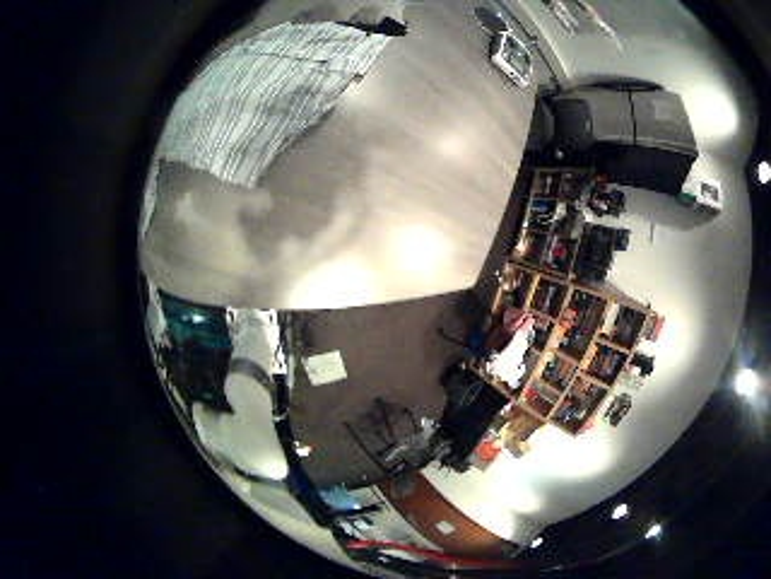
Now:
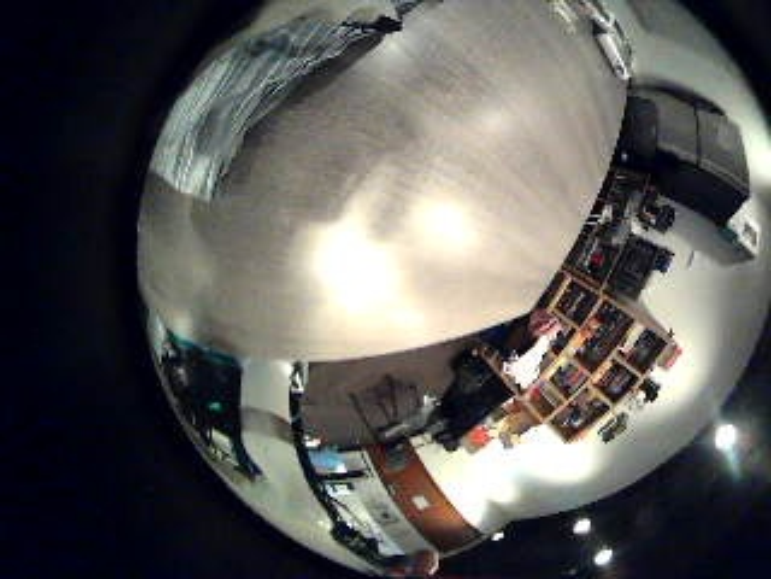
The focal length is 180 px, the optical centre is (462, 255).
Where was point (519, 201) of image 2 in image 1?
[426, 190]
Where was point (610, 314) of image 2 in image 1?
[583, 301]
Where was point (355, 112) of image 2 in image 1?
[323, 150]
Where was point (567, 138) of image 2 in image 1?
[461, 145]
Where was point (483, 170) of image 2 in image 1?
[394, 173]
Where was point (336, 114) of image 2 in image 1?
[314, 152]
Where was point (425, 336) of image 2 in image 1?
[375, 293]
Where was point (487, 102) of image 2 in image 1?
[392, 135]
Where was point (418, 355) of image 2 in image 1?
[404, 375]
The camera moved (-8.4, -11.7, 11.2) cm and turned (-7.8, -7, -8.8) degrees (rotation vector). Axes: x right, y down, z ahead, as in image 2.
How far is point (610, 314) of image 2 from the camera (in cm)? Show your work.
In image 1: (583, 301)
Lens distortion: too large to triangulate
Depth ≈ 139.6 cm
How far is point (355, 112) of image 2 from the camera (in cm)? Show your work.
In image 1: (323, 150)
Lens distortion: too large to triangulate
Depth ≈ 9.9 cm
